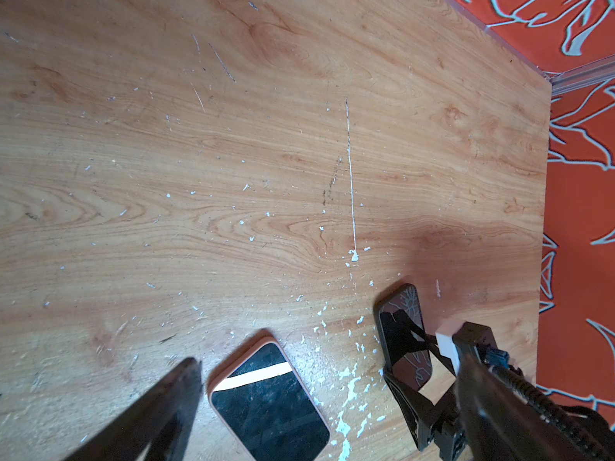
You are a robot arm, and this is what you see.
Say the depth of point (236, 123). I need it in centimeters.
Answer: Its depth is about 24.6 cm.
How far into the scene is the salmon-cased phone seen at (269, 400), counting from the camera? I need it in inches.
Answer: Estimated at 10.6 in.
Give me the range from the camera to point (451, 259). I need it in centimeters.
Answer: Around 41.1 cm.
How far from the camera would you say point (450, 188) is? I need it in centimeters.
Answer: That's 40.1 cm.
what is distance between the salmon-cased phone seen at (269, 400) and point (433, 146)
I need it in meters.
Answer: My estimate is 0.373 m.
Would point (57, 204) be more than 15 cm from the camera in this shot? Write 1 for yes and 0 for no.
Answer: 1
